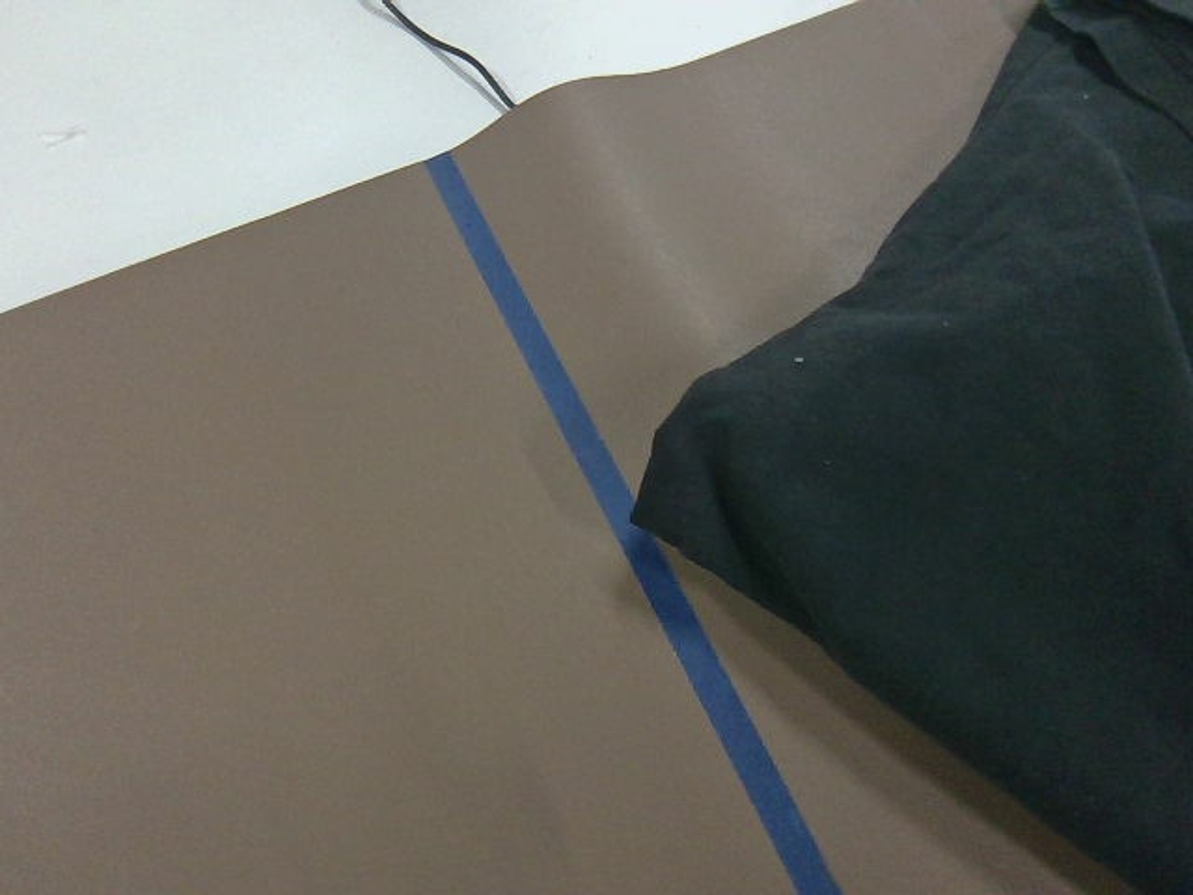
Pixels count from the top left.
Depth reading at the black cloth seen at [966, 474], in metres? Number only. 0.243
